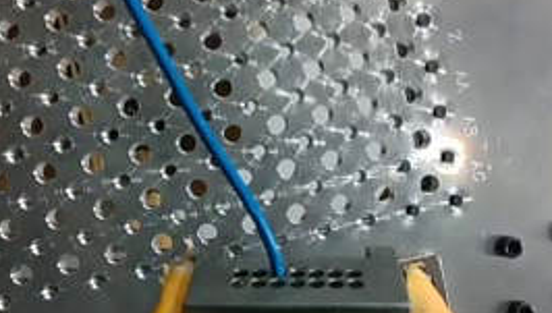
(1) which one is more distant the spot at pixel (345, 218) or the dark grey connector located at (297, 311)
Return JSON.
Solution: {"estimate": "spot at pixel (345, 218)"}
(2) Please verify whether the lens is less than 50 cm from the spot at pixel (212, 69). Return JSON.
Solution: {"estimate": true}
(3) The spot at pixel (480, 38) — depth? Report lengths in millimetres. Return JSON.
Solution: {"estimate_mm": 275}
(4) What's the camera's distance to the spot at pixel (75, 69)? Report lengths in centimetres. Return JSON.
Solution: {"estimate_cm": 26.7}
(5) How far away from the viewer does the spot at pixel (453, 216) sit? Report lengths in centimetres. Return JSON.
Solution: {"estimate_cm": 27.6}
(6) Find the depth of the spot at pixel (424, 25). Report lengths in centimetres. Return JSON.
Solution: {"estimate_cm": 27.4}
